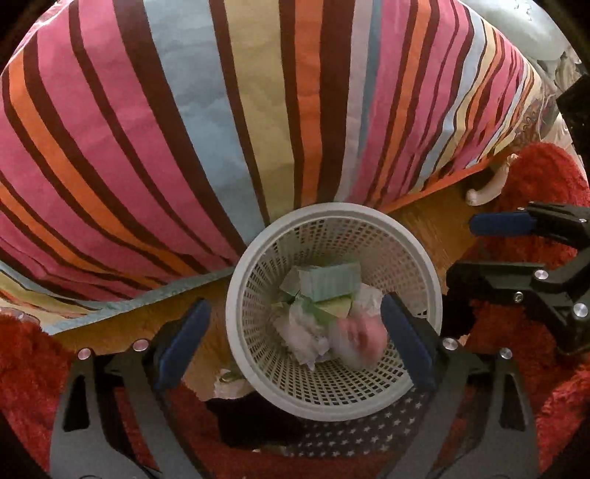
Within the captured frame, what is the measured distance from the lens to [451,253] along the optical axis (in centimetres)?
49.5

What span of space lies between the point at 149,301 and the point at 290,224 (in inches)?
10.17

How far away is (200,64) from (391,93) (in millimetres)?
144

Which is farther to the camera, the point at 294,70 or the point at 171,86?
the point at 294,70

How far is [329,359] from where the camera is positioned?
321 mm

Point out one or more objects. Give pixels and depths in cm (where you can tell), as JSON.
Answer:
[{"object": "striped bedcover", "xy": [221, 111], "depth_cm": 11.3}, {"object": "mesh wastebasket", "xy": [334, 391]}, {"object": "green tissue pack", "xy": [328, 282], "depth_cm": 31.8}]

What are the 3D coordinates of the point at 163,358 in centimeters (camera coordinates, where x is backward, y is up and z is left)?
(-6.2, -4.2, 4.6)

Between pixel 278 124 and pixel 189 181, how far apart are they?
7.3cm

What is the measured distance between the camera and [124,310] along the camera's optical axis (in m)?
0.281

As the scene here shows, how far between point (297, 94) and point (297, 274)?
27.0cm

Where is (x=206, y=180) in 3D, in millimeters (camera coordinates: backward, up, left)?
(-149, 42, 63)

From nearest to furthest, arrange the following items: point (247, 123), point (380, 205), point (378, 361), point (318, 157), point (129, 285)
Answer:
point (247, 123) < point (318, 157) < point (129, 285) < point (378, 361) < point (380, 205)

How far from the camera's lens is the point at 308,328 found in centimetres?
31.9

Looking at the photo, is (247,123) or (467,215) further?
(467,215)

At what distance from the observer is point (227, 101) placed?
11.0cm

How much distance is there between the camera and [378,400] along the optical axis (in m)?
0.187

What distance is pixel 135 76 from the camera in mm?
70

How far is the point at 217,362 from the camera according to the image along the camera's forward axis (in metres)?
0.382
